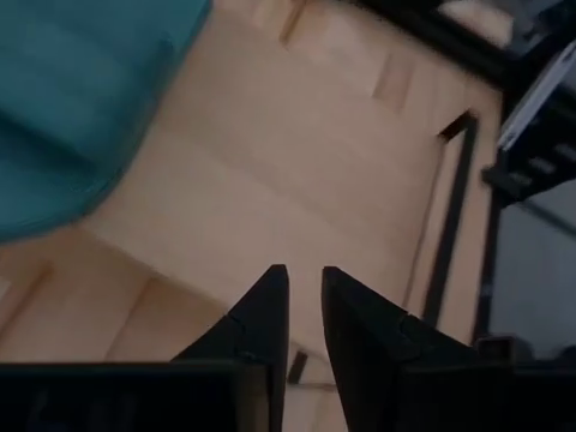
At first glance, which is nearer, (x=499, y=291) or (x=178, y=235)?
(x=178, y=235)

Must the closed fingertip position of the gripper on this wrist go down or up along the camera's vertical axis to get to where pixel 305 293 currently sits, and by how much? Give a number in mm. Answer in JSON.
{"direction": "down", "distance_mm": 24}

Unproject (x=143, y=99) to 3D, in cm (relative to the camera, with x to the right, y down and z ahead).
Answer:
(-7.2, -5.8, 18.9)

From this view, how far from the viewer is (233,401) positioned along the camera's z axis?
1.39 inches

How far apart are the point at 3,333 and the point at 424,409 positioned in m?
0.341

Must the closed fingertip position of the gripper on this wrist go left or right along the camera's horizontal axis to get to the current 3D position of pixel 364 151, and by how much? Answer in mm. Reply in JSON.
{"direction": "right", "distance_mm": 49}

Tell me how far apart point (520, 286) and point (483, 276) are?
1.454 m

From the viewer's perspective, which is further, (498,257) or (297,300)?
(498,257)

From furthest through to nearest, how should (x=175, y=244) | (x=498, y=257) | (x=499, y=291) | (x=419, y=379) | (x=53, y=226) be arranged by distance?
(x=499, y=291) → (x=498, y=257) → (x=175, y=244) → (x=53, y=226) → (x=419, y=379)

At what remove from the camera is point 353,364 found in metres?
0.079

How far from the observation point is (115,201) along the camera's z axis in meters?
0.211

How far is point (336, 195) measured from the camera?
0.258m

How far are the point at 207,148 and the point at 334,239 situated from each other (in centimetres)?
9.8

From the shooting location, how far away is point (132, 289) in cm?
33.2

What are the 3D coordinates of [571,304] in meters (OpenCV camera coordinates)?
(1.262, 0.393, 1.773)

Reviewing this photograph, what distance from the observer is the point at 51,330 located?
11.74 inches

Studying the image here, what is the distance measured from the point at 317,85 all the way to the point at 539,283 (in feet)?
6.094

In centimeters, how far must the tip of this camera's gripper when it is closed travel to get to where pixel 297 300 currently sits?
11.6

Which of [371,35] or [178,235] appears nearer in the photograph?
[178,235]

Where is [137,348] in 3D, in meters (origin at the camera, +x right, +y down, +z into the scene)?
(-0.126, 0.111, 0.316)

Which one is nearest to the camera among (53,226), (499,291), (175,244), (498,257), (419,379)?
(419,379)

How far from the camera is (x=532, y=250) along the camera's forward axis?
1.814 metres

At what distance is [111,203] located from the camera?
0.209m

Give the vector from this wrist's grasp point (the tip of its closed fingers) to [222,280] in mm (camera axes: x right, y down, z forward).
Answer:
(-41, 15, 104)

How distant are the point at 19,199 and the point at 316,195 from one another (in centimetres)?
16.3

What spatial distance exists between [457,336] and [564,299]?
170.7 centimetres

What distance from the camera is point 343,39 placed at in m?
0.550
